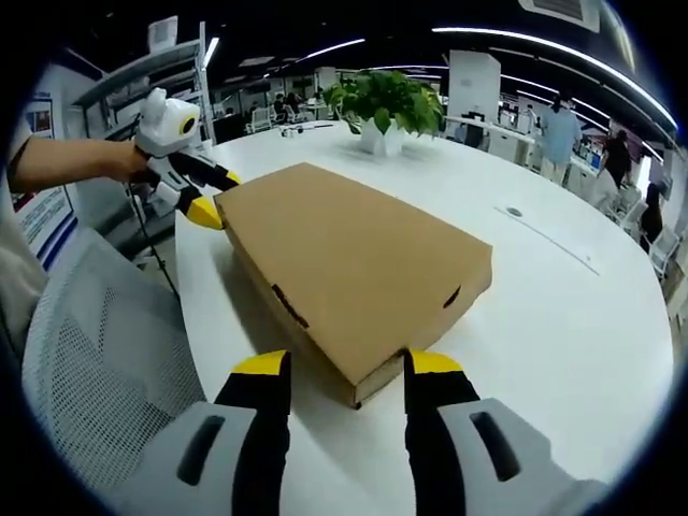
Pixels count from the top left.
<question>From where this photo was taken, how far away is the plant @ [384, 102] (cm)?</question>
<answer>52.9 cm</answer>
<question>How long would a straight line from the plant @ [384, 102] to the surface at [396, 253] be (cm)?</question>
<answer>57.3 cm</answer>
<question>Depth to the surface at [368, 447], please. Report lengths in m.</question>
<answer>0.126 m</answer>
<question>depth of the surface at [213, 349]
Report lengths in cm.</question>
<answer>19.3 cm</answer>
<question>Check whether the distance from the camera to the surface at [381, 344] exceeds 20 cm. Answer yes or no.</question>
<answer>no</answer>
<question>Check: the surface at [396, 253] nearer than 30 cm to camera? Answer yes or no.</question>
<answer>yes</answer>
